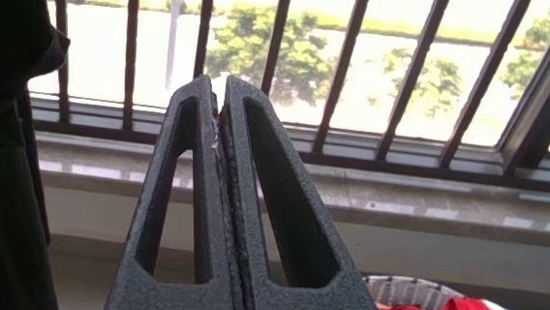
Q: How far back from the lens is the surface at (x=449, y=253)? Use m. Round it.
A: approximately 1.3 meters
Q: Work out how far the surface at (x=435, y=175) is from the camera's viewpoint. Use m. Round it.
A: approximately 1.3 meters
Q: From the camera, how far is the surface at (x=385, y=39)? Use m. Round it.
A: approximately 1.1 meters
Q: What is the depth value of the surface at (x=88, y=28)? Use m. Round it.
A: approximately 1.1 meters
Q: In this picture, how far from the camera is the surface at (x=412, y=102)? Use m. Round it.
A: approximately 1.2 meters
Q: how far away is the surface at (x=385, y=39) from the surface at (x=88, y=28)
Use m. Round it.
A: approximately 0.5 meters
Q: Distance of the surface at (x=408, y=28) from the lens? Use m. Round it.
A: approximately 1.1 meters
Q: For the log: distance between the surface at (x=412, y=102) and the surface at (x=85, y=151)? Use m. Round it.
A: approximately 0.6 meters
